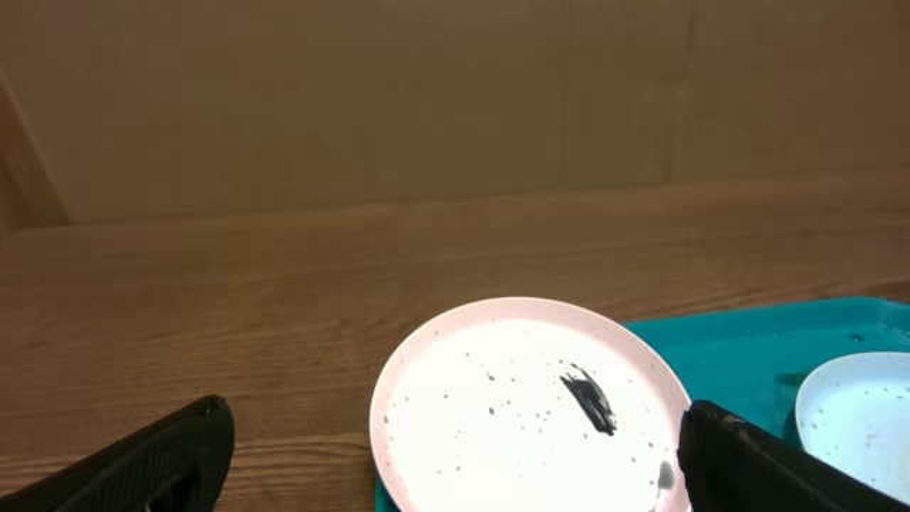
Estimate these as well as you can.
The arm's lateral step to align the jaws with the white plate located at (488, 441) is 19 millimeters right.
As shown by the wrist cam, the gripper reaches the white plate located at (488, 441) in aim by moving down.
Along where the gripper points, the separation between its tips and the white plate located at (488, 441) is 122 millimeters.
